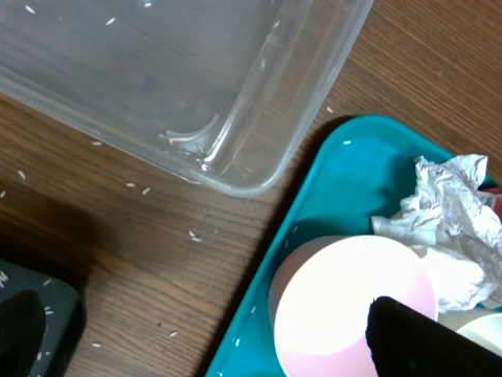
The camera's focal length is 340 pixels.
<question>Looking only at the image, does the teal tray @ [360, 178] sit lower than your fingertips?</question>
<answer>No.</answer>
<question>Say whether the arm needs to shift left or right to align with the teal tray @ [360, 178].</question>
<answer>It's right for the teal tray @ [360, 178].</answer>
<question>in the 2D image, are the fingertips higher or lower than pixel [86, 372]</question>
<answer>The fingertips are higher in the 2D image.</answer>
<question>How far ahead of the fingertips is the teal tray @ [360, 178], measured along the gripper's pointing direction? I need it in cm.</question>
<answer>Approx. 17.1 centimetres.</answer>
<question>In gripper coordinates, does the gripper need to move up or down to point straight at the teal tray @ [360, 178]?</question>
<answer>Move the gripper down.</answer>
